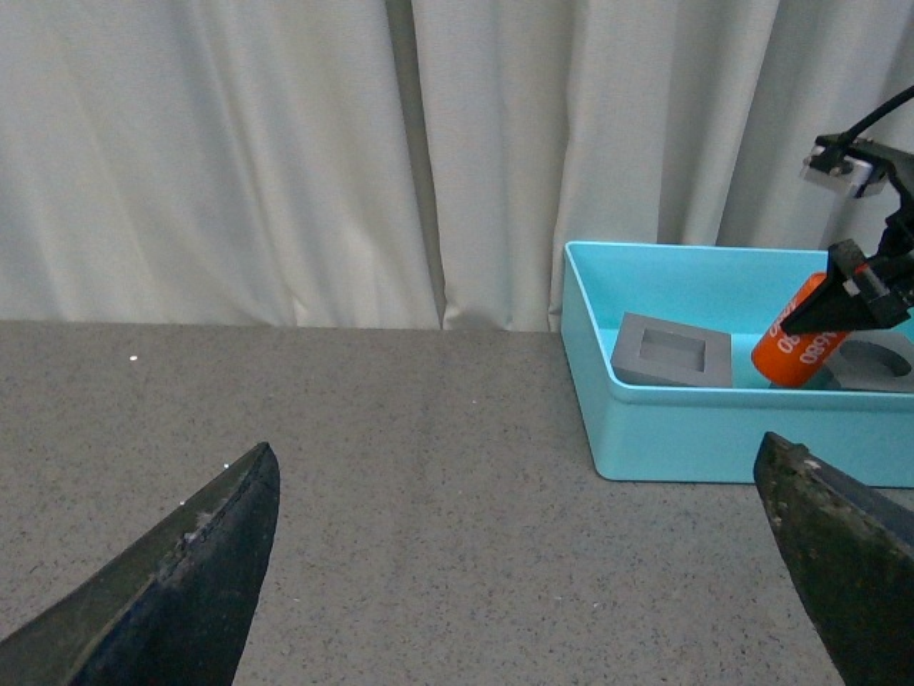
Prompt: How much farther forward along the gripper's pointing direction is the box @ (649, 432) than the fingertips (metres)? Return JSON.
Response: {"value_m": 0.251}

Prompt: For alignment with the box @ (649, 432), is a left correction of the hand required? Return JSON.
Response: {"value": false}

